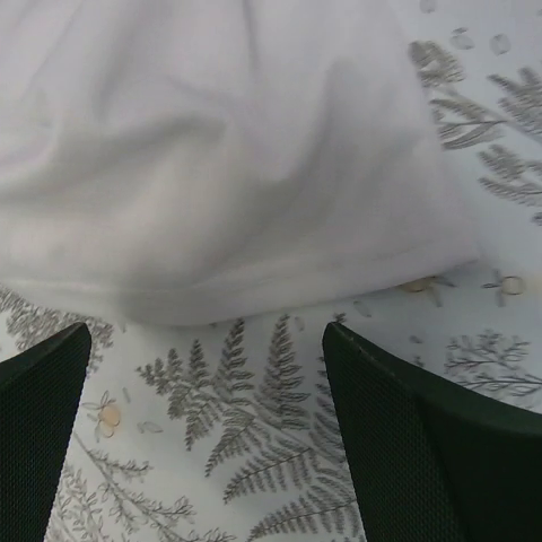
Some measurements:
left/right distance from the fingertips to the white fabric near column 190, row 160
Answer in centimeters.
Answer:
0.5 centimetres left
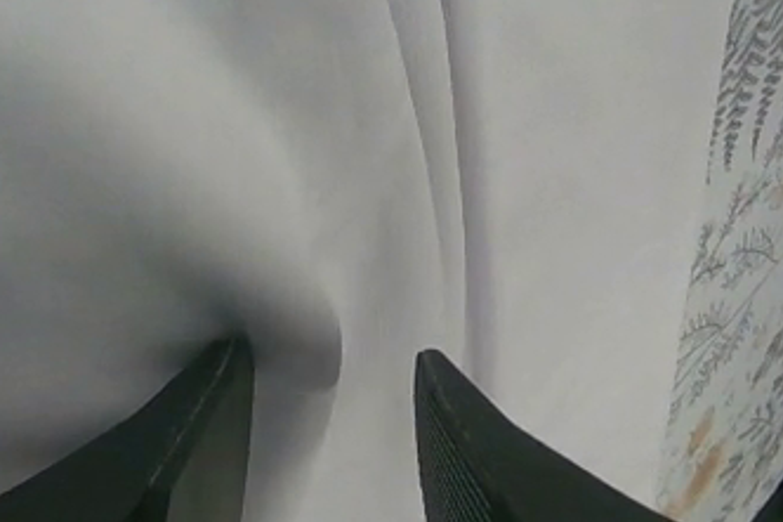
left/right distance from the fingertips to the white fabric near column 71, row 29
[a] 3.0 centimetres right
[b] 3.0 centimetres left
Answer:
b
